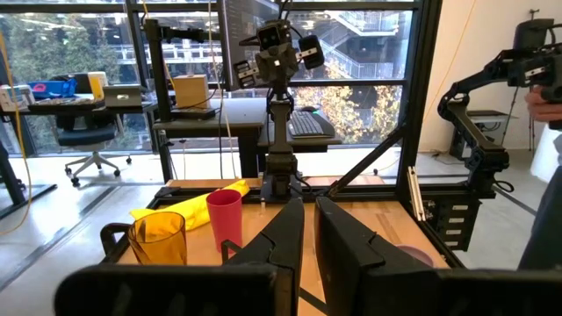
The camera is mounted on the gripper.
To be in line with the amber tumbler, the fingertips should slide 22.3 cm left.
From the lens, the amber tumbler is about 45.4 cm away.
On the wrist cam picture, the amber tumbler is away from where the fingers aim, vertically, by 23.2 cm down.
